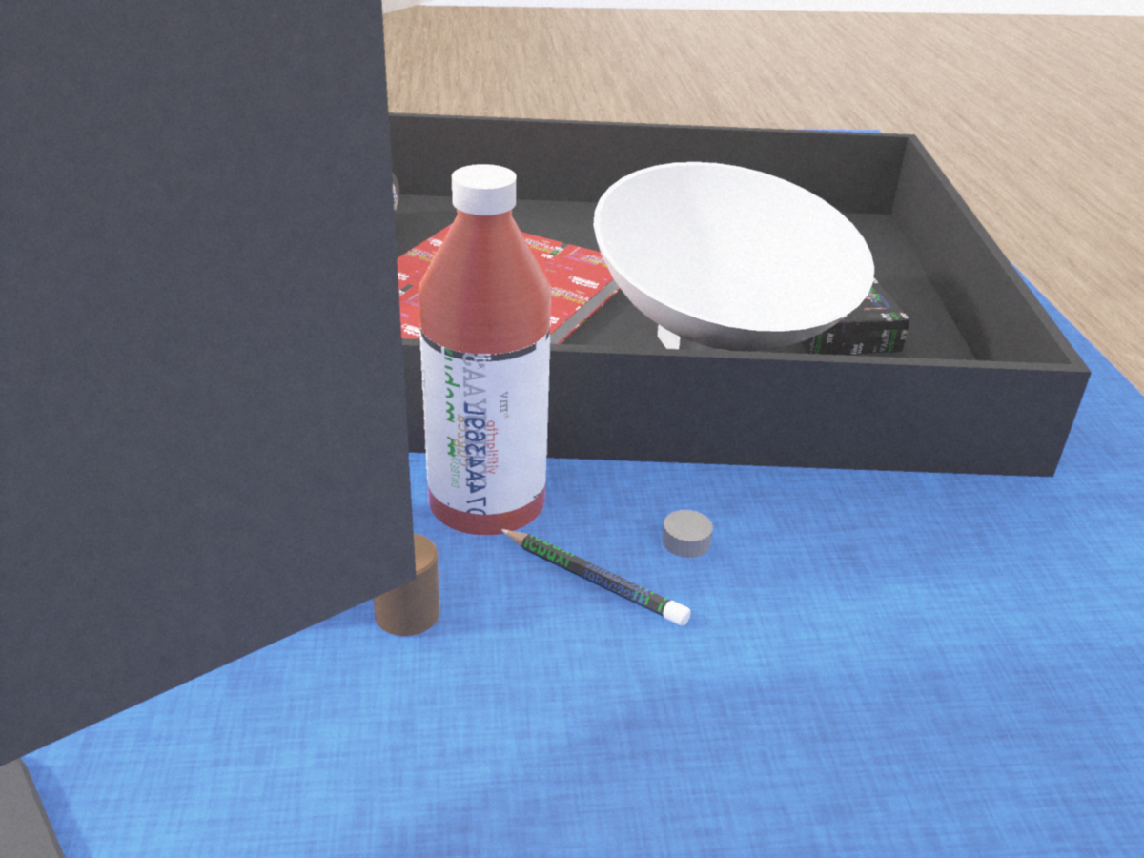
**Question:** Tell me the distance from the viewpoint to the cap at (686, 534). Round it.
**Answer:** 0.58 meters

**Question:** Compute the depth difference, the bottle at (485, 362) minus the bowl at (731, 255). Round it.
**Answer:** -0.24 meters

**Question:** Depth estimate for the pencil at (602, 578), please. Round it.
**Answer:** 0.55 meters

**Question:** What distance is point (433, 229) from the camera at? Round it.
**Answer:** 0.91 meters

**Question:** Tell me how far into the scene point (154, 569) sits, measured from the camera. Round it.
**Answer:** 0.36 meters

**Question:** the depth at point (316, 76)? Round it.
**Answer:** 0.31 meters

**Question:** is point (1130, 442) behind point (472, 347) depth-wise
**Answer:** Yes

